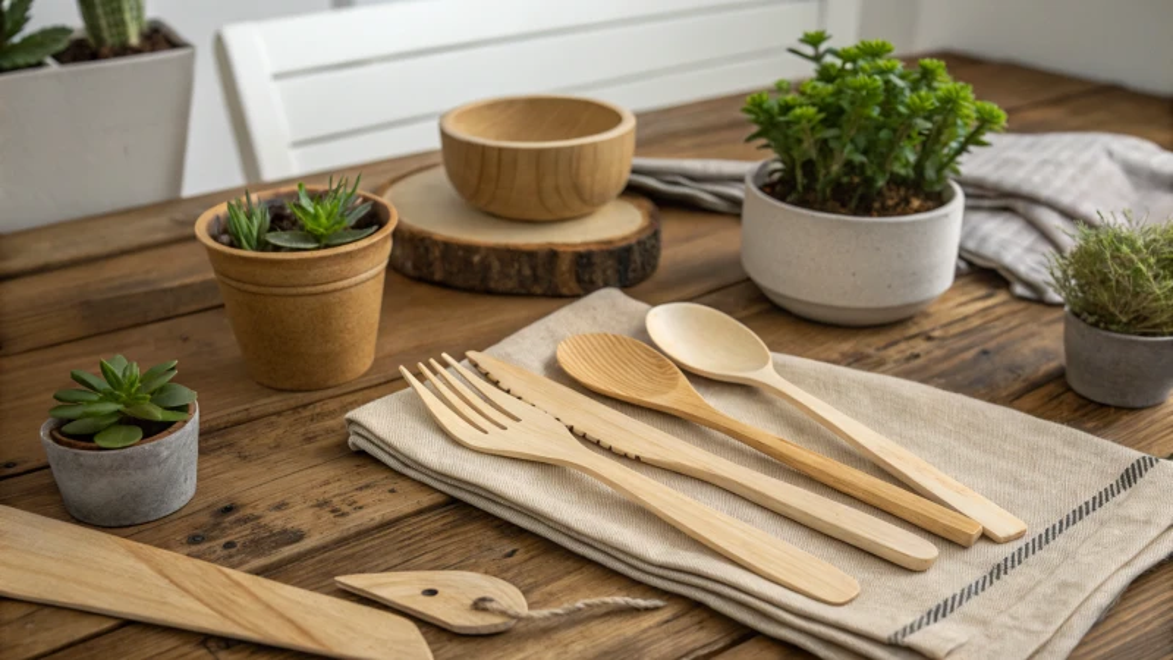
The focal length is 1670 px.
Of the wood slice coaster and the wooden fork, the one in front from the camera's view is the wooden fork.
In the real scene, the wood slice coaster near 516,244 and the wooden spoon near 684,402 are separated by 16 cm, point to point.
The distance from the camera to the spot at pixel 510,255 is 77 cm.
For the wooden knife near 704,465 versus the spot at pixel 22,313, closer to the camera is the wooden knife near 704,465.
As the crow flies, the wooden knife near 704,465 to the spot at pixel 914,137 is 19 cm.
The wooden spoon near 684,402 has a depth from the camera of 65 cm.
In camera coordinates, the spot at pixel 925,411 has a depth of 65 cm.
